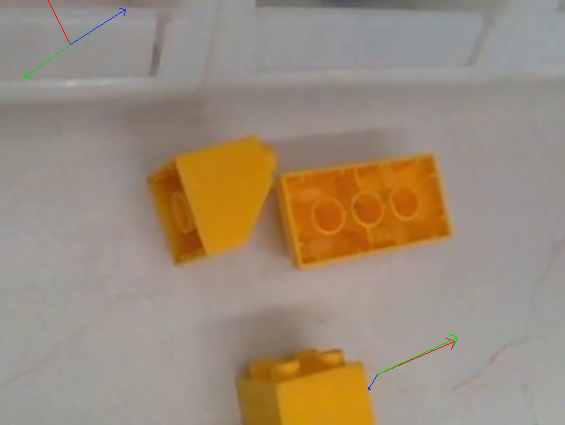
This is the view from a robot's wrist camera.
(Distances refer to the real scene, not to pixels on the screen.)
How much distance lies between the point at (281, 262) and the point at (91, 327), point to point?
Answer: The distance separating the point at (281, 262) and the point at (91, 327) is roughly 2.7 in.
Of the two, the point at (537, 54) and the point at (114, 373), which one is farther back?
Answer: Ranking the point at (537, 54) and the point at (114, 373) by depth, the farther comes out as the point at (537, 54).
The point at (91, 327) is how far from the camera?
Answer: The scene depth at the point at (91, 327) is 9.3 in.
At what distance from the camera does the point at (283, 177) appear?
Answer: The estimated depth of the point at (283, 177) from the camera is 9.8 in.
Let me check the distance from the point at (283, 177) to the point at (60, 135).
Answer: In the real scene, the point at (283, 177) and the point at (60, 135) are separated by 2.9 in, point to point.
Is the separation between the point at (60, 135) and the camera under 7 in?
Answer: nope
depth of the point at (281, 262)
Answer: The depth of the point at (281, 262) is 10.6 in.
